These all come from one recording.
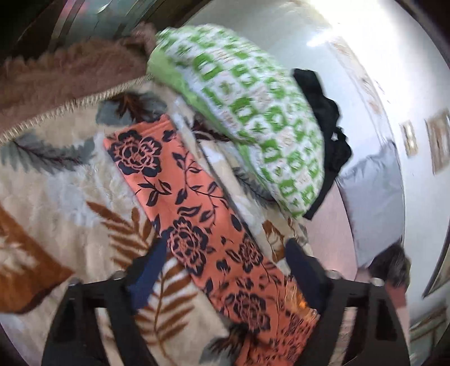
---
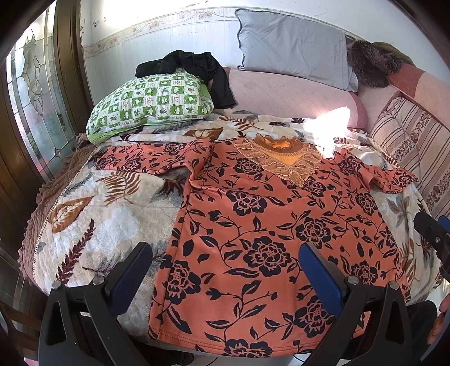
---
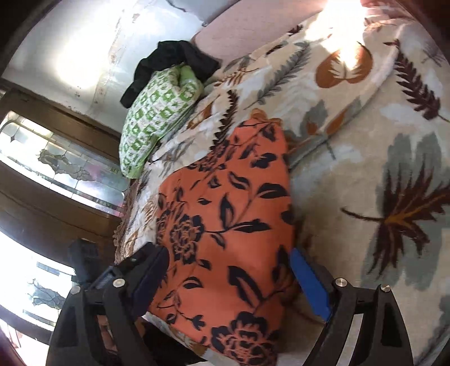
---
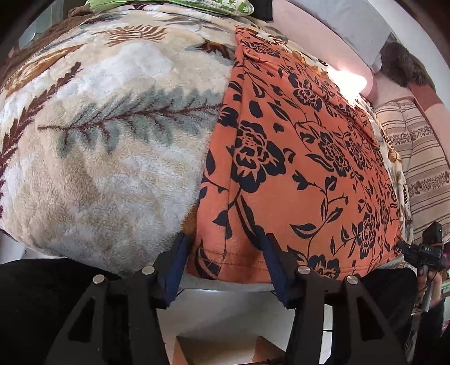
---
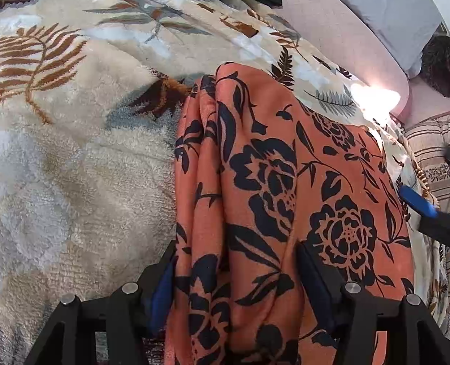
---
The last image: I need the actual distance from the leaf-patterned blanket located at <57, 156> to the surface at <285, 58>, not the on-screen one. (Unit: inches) 14.8
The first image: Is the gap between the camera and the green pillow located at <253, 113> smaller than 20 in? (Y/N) Y
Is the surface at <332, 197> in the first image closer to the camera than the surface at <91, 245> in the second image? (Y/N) N
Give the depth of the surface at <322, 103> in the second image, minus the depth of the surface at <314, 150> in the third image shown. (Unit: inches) 16.6
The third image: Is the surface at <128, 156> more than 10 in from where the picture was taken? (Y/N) Y
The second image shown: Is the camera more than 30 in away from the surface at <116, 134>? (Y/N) N
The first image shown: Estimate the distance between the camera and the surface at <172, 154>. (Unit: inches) 9.4
